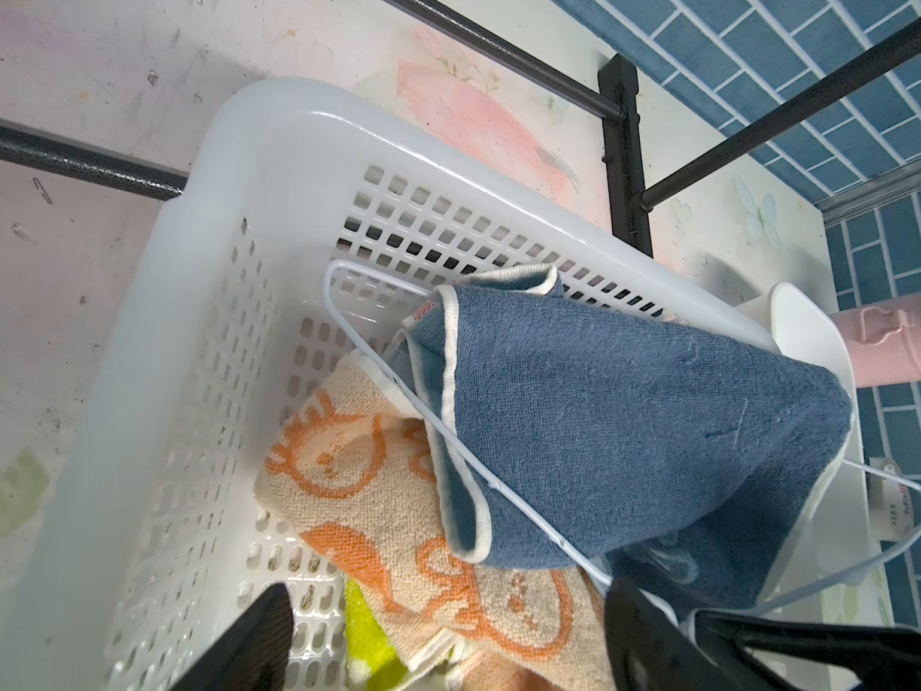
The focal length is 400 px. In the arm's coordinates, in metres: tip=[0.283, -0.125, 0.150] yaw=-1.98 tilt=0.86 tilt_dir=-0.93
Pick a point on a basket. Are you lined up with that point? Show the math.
Basket: pixel (284, 116)
Spot straight below the gripper: (363, 542)
Error right in the picture: about -0.044 m
Error up in the picture: about 0.129 m
Picture right, in the arm's axes = (cos(yaw), sin(yaw)) = (cos(-1.98), sin(-1.98)) = (-0.398, -0.917)
Picture up, in the arm's axes = (-sin(yaw), cos(yaw)) = (0.917, -0.398)
Move = error right * picture right + error up * picture up = -0.044 * (-0.398, -0.917) + 0.129 * (0.917, -0.398) = (0.136, -0.011) m
Target = tip + move = (0.283, -0.125) + (0.136, -0.011) = (0.419, -0.136) m
Length of the move = sqrt(0.136^2 + (-0.011)^2) = 0.136 m
Lined up (within 0.02 m)? 0.136 >= 0.02, so no
